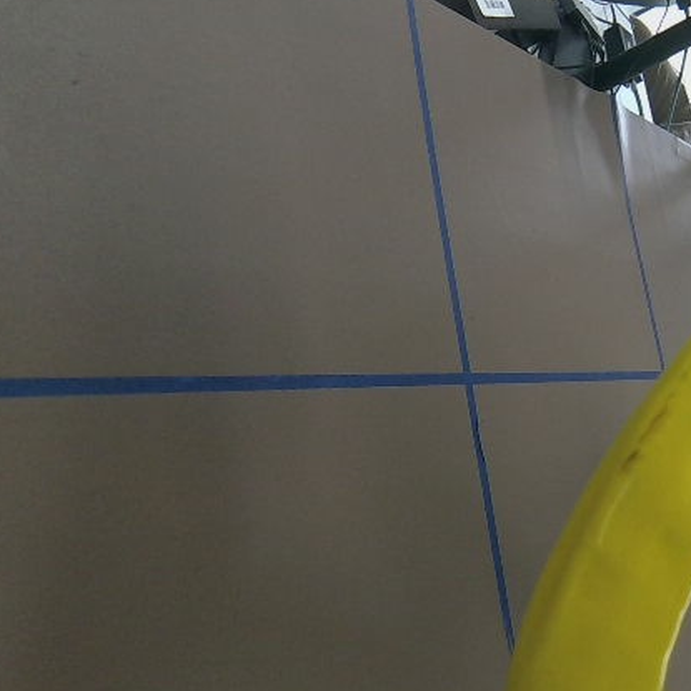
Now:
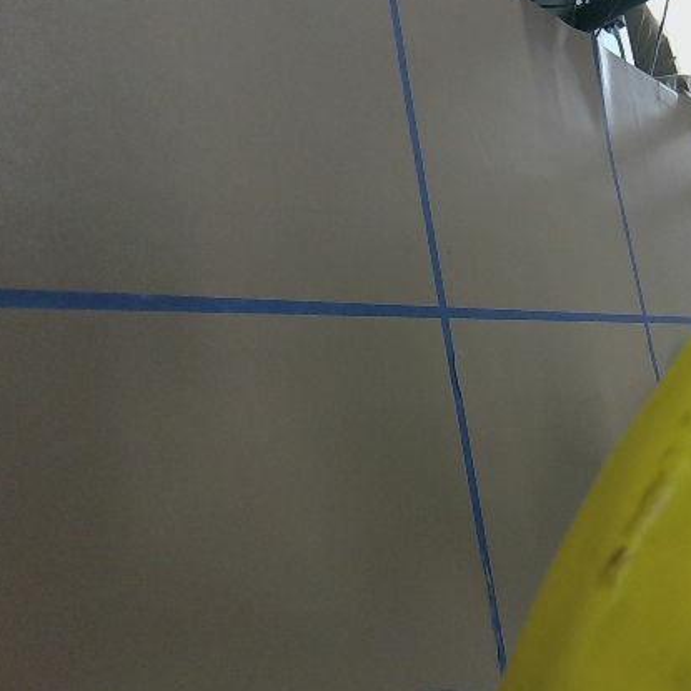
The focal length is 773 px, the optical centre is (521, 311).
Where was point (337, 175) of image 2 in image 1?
[366, 249]
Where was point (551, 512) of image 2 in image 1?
hidden
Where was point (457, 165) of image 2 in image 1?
[480, 232]
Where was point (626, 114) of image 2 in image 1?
[644, 171]
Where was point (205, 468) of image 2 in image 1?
[240, 544]
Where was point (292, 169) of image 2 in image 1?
[324, 245]
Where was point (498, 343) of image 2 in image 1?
[520, 406]
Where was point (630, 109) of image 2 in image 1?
[648, 166]
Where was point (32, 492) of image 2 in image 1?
[78, 574]
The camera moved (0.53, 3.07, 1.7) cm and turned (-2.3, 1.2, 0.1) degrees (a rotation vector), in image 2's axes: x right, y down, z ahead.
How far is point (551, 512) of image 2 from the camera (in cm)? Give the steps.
Match in image 1: hidden, so can't triangulate
Estimated depth: about 73.0 cm
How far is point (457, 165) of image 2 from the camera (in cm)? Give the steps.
Match in image 1: (480, 232)
Lens distortion: small
With the camera's turn undone = (480, 232) rotated by (2.3, -1.2, -0.1) degrees = (463, 200)
Disparity in y = 200 - 165 = 35 px
Pixels from centre = 200 - 311 = -111 px
Depth = (focal length * move down - pixels from centre * move ahead) / disparity = (773 * 3.07 - (-111) * 1.7) / 35 = (2373.11 - (-188.7)) / 35 = 2561.81 / 35 = 73.2 cm
